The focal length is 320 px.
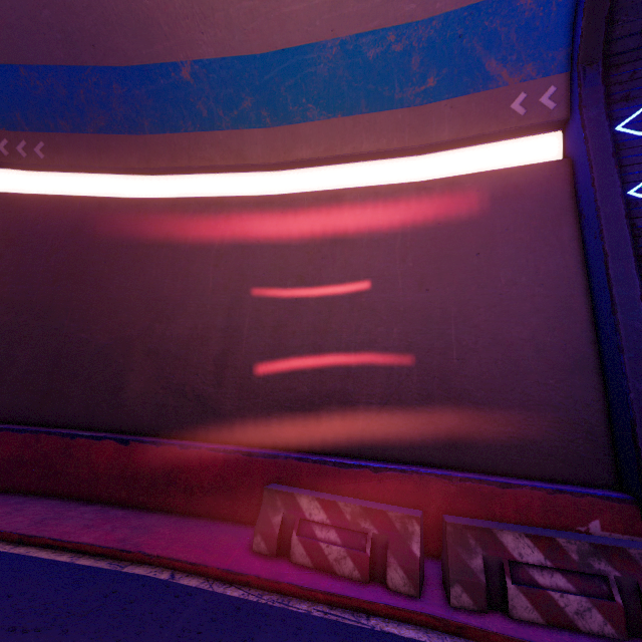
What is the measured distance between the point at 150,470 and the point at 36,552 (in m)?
2.01

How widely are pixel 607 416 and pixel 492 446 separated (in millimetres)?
1892

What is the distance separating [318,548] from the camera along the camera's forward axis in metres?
4.59

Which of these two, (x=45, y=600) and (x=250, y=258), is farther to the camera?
(x=250, y=258)

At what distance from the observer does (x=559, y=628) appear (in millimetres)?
3633

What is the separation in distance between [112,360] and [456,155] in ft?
32.3

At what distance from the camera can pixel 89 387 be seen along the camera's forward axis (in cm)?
786

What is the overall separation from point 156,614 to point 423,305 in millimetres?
6352

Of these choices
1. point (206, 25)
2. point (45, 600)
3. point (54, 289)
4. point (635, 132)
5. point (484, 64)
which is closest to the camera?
point (45, 600)

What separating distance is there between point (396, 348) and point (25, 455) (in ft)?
27.3

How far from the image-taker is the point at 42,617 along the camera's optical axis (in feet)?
11.1

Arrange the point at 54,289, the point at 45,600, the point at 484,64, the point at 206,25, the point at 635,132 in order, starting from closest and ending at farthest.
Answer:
the point at 45,600
the point at 635,132
the point at 484,64
the point at 206,25
the point at 54,289

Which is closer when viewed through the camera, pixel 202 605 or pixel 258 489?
pixel 202 605

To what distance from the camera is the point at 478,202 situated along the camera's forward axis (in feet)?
23.3

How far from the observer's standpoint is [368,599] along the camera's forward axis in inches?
154

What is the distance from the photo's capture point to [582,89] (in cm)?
615

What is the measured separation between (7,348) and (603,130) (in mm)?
14020

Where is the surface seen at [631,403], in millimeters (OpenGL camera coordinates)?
(4579, -1221, -4734)

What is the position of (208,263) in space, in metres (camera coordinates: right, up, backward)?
(-2.94, 1.50, -8.35)

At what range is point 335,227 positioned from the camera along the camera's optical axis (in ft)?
26.0

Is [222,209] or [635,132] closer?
[635,132]

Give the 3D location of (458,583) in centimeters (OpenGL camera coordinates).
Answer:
(169, -321, -392)

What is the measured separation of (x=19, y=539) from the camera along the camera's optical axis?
493cm
